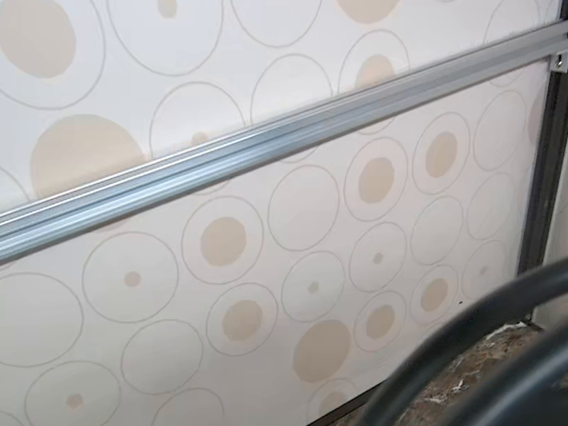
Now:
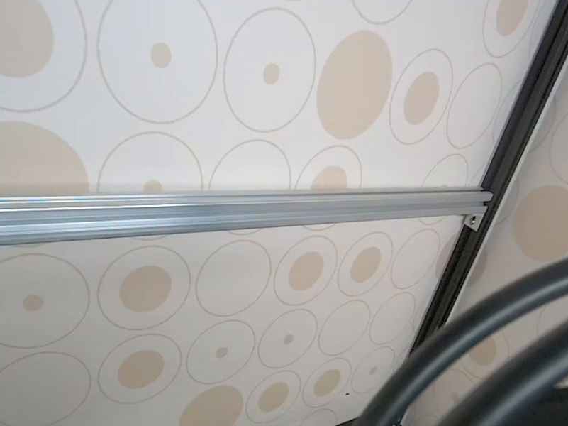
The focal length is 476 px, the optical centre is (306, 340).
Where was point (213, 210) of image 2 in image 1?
[258, 141]
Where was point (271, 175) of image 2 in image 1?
[309, 89]
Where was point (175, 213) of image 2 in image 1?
[223, 155]
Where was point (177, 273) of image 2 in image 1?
[247, 218]
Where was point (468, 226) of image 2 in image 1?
[555, 71]
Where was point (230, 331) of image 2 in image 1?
[315, 263]
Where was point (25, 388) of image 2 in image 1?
[149, 357]
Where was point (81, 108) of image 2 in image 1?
[115, 84]
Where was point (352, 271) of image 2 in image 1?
[428, 166]
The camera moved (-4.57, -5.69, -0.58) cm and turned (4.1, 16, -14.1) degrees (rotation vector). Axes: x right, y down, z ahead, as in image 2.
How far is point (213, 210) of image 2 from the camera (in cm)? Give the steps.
Same point in image 1: (258, 141)
Lens distortion: small, but non-square pixels can throw off triangulation
Estimated depth ≈ 48.0 cm
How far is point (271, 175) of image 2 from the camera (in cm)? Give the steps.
Same point in image 1: (309, 89)
Lens distortion: small, but non-square pixels can throw off triangulation
Estimated depth ≈ 53.7 cm
